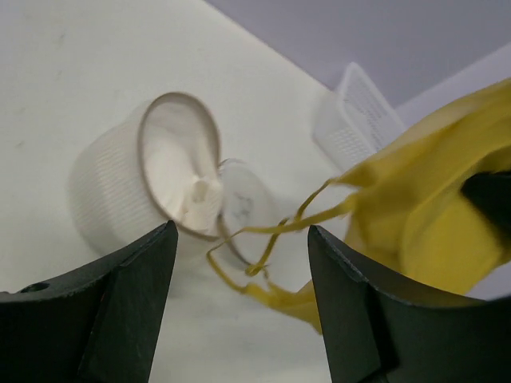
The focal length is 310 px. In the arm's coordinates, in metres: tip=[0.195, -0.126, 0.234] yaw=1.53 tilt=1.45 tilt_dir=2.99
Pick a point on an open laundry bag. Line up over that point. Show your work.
Open laundry bag: at (136, 179)
Spot straight below the gripper: (88, 298)
Offset right in the image ≈ -0.023 m (measured in the arm's xy plane; from this camera angle, the point appears right of the landing spot)
Offset up in the image ≈ 0.063 m
Image right, in the arm's axes = (cos(yaw), sin(yaw)) = (cos(1.53), sin(1.53)) = (0.041, 0.999)
Image up, in the arm's axes = (-sin(yaw), cos(yaw)) = (-0.999, 0.041)
Move = offset right * image right + offset up * image up = -0.023 * (0.041, 0.999) + 0.063 * (-0.999, 0.041) = (-0.064, -0.020) m
New position = tip + move = (0.195, -0.126) + (-0.064, -0.020) = (0.131, -0.146) m
Length of the move = sqrt((-0.064)^2 + (-0.020)^2) = 0.067 m
Already lined up (within 0.02 m)? 0.067 >= 0.02, so no
